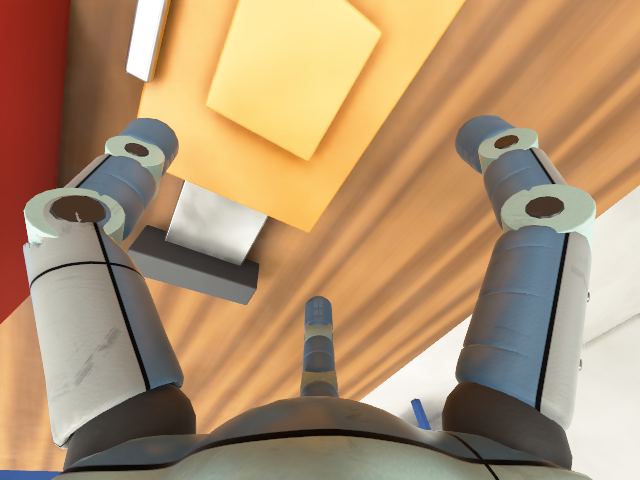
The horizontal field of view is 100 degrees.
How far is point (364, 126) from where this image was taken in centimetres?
15.7

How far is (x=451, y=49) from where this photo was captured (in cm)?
17.3

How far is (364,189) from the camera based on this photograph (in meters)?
0.225

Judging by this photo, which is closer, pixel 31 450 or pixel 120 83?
pixel 120 83

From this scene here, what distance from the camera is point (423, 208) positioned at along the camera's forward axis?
243mm

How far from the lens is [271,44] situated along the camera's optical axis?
12.0cm

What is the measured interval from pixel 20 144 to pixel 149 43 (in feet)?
0.325

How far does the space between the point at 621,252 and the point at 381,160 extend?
82.53 inches

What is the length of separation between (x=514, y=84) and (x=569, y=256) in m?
0.196

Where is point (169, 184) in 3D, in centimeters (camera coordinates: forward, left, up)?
(20.5, 11.5, 4.2)

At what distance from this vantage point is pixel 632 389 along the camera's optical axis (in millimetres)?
1818

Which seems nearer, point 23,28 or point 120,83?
point 23,28

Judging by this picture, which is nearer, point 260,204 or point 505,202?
point 505,202

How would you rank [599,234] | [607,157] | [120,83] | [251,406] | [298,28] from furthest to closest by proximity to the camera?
[599,234]
[251,406]
[607,157]
[120,83]
[298,28]

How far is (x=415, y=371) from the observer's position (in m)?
2.068

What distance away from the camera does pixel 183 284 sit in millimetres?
219

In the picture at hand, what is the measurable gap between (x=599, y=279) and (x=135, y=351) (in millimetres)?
2358

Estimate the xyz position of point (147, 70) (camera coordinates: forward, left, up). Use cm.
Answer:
(12.4, 8.0, 7.8)

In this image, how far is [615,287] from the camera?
5.581 ft

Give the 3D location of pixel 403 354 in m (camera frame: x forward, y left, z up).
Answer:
(0.390, -0.121, -0.166)

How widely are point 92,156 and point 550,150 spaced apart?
1.155 ft

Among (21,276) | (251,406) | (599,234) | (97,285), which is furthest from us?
(599,234)

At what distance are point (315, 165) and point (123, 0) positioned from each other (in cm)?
13.3
